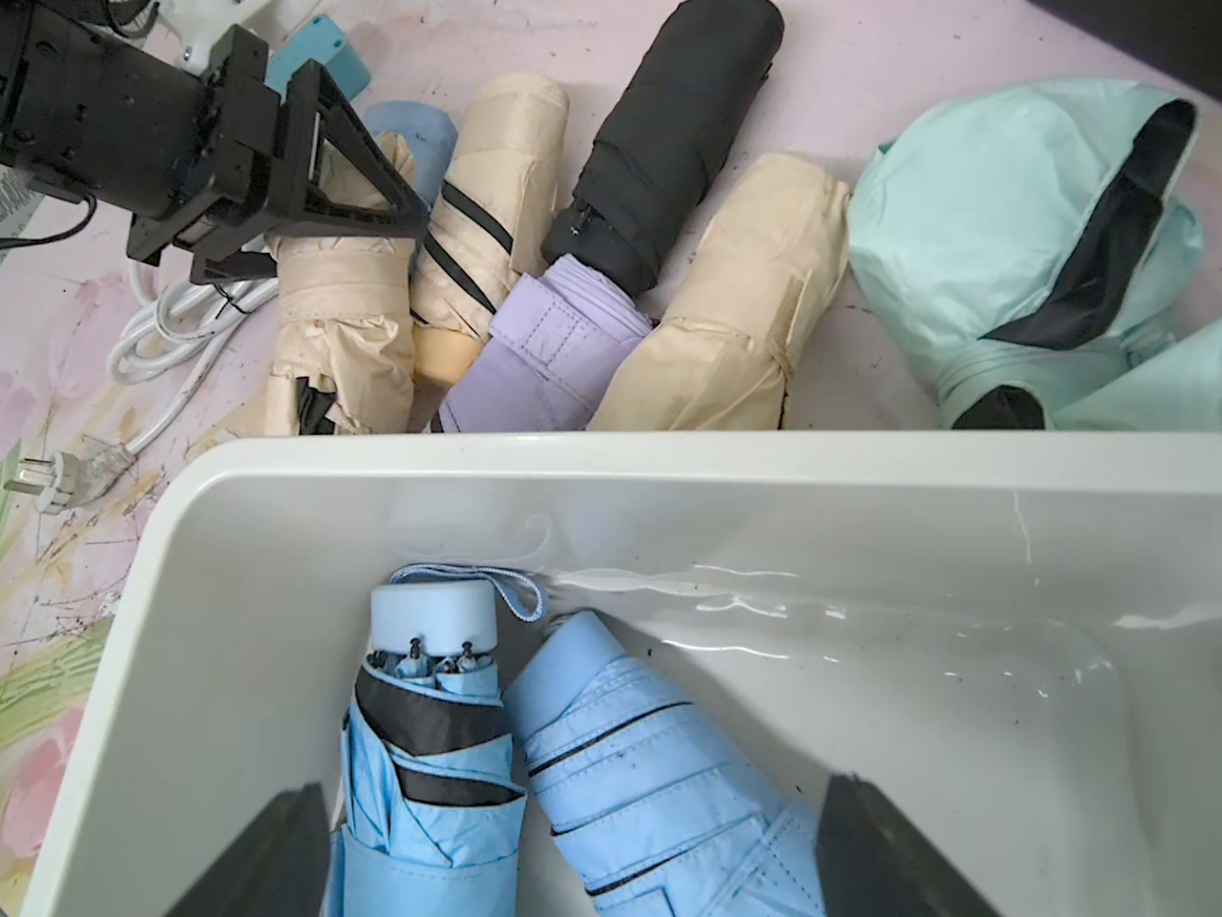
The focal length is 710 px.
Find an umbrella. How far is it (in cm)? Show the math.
Location: (682, 840)
Edges: (602, 915), (783, 792)
Apparent size = sqrt((783 - 602)^2 + (915 - 792)^2) = 219 px
True size ≈ 7.1 cm
Depth = focal length * true size / apparent size = 710 * 7.1 / 219 = 23.0 cm
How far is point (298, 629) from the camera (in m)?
0.254
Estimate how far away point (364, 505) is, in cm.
21.6
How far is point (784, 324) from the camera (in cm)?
26.9
